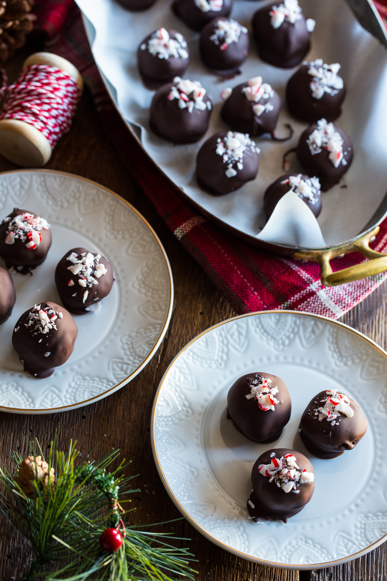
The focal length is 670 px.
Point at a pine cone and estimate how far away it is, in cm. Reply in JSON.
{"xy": [33, 474], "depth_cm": 34.9}
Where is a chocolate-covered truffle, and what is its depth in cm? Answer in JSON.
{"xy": [280, 485], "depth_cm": 36.2}
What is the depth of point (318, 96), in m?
0.50
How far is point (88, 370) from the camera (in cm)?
41.7
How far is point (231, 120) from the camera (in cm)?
50.4
